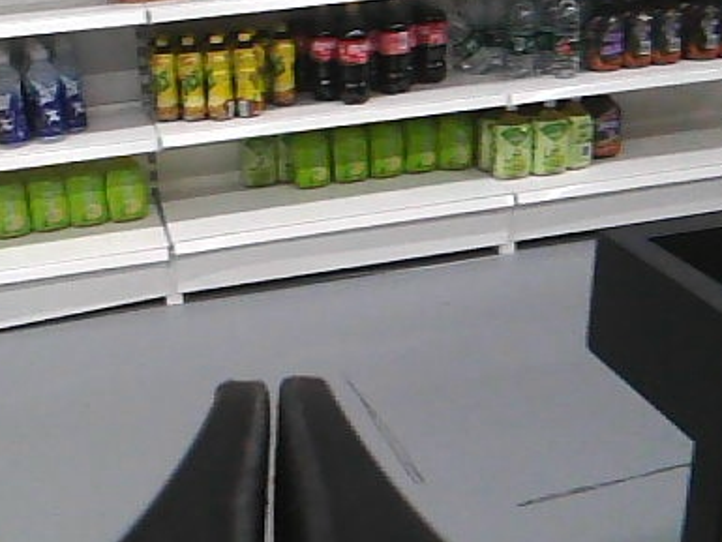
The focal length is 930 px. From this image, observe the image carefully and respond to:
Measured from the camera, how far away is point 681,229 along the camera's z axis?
28.27 inches

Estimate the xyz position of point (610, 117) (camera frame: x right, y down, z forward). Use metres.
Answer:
(0.679, -0.425, 2.620)

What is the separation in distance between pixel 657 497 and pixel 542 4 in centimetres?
138.9

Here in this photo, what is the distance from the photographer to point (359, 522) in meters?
0.084

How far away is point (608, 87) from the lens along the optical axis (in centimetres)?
247.4

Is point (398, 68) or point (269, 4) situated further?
point (398, 68)

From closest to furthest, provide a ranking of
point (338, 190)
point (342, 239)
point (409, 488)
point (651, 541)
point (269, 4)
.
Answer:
point (651, 541) → point (409, 488) → point (269, 4) → point (342, 239) → point (338, 190)

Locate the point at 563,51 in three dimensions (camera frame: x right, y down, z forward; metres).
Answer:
(0.529, -0.580, 2.487)

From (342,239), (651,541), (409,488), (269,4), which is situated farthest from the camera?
(342,239)

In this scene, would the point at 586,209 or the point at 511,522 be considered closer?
the point at 511,522

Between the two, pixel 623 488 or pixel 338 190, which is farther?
pixel 338 190

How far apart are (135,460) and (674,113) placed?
2.036 metres

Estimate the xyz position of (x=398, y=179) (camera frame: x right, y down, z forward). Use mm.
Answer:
(102, -257, 2601)

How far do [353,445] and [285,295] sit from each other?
223.9 centimetres

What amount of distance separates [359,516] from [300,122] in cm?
222.8

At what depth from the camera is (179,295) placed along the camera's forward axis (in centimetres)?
228.3

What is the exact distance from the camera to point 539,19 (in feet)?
8.226

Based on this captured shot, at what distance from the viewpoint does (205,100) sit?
2256mm

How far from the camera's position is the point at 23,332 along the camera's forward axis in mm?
2177

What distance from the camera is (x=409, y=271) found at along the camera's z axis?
2437mm

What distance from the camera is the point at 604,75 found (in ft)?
8.222

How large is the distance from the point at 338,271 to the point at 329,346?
38.6cm

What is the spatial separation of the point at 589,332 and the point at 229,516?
2.333 ft
